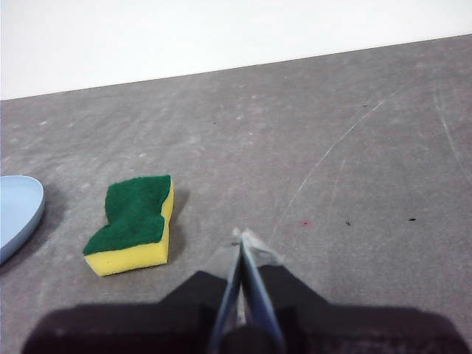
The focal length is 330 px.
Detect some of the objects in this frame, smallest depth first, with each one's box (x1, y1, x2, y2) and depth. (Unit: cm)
1. green and yellow sponge: [83, 175, 174, 276], 31.0 cm
2. light blue plate: [0, 176, 44, 265], 41.3 cm

